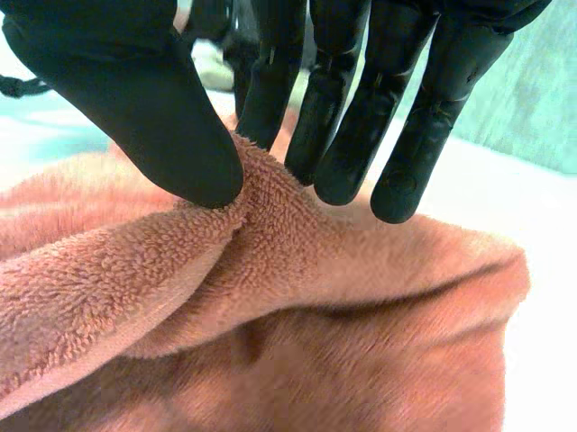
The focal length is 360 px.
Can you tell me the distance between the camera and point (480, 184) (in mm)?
447

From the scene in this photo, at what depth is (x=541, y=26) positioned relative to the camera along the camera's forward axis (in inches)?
21.76

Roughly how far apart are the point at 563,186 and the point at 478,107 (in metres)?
0.201

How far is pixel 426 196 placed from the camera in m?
0.375

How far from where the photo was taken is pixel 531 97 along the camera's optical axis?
23.04 inches

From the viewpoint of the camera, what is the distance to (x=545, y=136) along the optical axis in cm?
58.8

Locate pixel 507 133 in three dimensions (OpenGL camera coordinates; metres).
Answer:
(0.391, 0.141, -0.622)

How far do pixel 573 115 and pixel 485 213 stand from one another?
35.1cm

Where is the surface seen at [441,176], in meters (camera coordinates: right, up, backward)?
(0.193, 0.045, -0.440)

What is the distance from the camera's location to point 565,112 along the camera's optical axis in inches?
22.15

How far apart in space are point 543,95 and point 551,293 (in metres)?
0.462

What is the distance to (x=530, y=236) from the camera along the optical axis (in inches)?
13.34

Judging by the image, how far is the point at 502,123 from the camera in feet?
2.040

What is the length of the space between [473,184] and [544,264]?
0.165 m

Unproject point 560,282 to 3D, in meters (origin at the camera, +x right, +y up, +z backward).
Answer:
(0.216, -0.054, -0.276)

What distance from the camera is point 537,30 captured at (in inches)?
21.89
